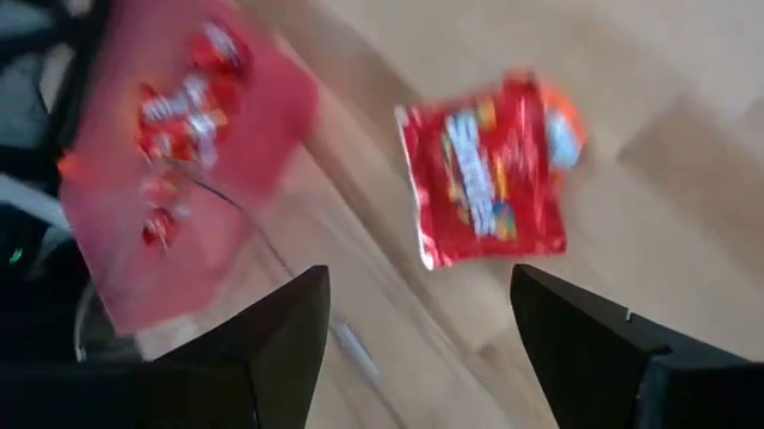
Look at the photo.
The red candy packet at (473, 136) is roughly 6.7 cm across.
